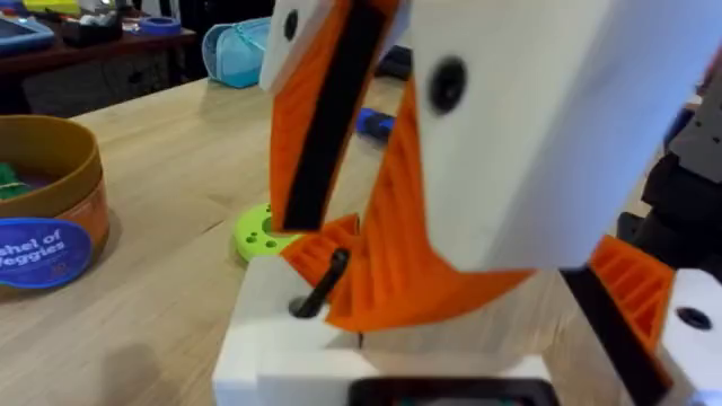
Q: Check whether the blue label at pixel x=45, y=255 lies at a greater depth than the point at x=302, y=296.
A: yes
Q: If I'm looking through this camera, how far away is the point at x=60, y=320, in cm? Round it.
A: 31 centimetres
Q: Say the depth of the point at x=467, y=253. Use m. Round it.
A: 0.06 metres
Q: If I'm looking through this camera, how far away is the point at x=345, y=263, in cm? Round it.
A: 11 centimetres
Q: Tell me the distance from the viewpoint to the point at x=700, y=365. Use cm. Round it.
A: 9 centimetres
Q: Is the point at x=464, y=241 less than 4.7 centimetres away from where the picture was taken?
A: no
